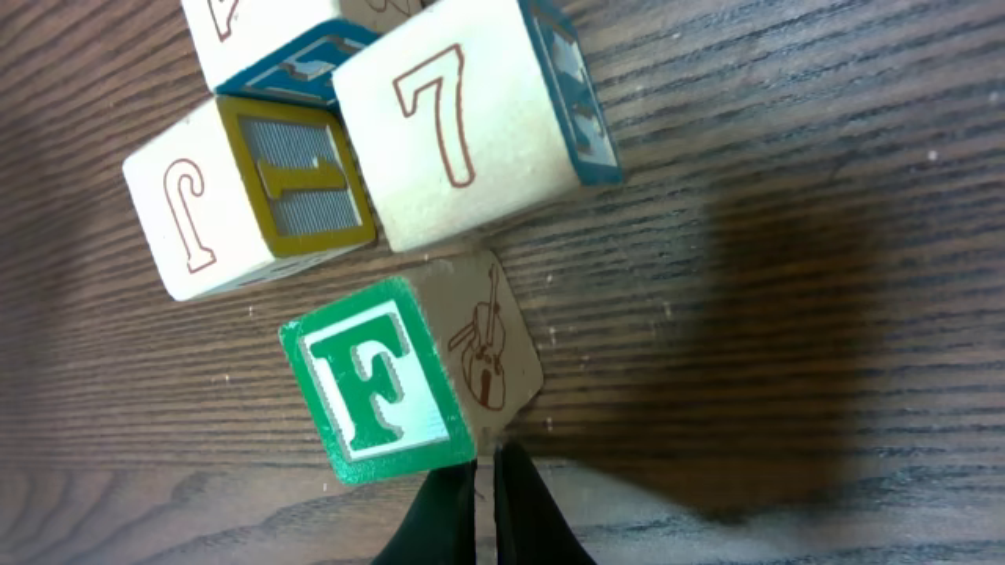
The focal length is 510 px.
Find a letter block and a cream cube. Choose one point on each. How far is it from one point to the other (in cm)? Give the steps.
Letter block: at (413, 355), depth ≈ 7.6 cm
Cream cube: at (245, 189), depth ≈ 8.5 cm
Offset in the image plane ≈ 4.0 cm
Depth offset = 8.5 - 7.6 = 0.9 cm
Total distance = sqrt(offset in the image plane^2 + depth offset^2) = sqrt(4.0^2 + 0.9^2) = 4.1 cm
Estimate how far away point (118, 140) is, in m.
0.14
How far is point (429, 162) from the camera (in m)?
0.07
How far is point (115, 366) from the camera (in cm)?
16.6
